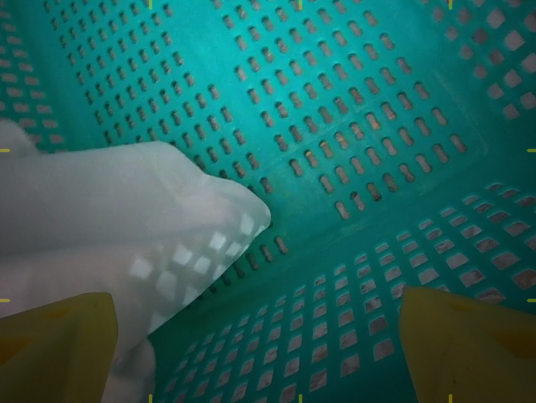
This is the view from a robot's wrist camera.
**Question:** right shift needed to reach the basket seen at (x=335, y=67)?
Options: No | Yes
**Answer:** Yes

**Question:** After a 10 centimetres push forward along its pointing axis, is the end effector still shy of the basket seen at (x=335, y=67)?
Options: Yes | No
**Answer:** Yes

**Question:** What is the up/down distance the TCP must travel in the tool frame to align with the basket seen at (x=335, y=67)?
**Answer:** Up by 1.6 centimetres

